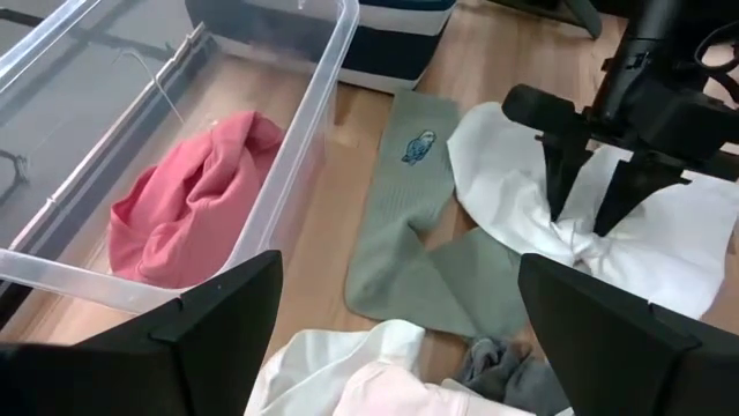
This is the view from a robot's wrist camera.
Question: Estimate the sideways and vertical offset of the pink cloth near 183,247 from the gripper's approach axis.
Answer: Left 5.7 inches; down 2.4 inches

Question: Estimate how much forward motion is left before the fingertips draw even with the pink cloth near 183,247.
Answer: 5.6 inches

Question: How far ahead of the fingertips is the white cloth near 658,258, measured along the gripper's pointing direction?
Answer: 7.7 inches

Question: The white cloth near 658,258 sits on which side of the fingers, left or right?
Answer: Right

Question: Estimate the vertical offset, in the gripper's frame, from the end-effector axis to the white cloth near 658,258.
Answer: Down 3.7 inches

